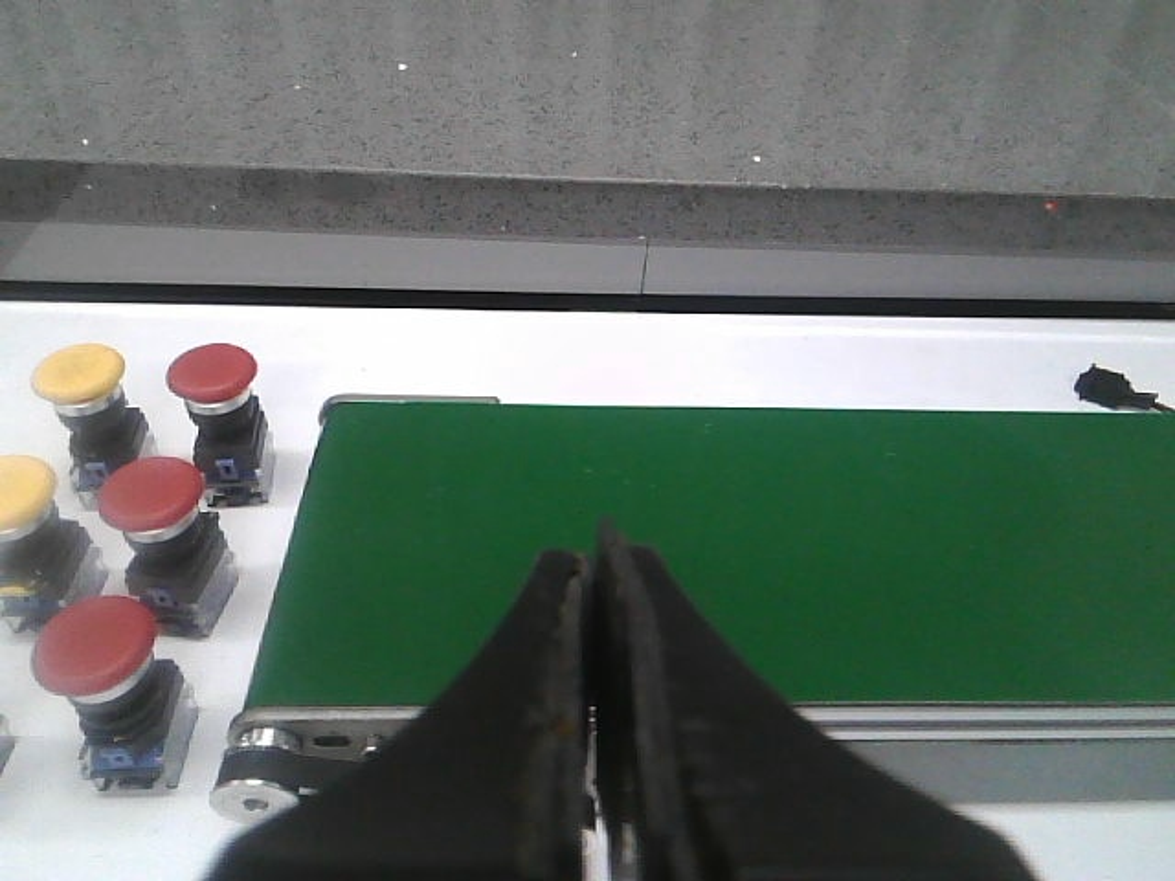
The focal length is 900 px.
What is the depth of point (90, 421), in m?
0.414
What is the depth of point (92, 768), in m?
0.332
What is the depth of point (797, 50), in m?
0.693
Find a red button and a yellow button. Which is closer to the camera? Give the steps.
Red button: pixel (100, 637), depth ≈ 30.7 cm
Yellow button: pixel (79, 375), depth ≈ 40.6 cm
Comparison: 30.7 < 40.6
Closer to the camera: red button
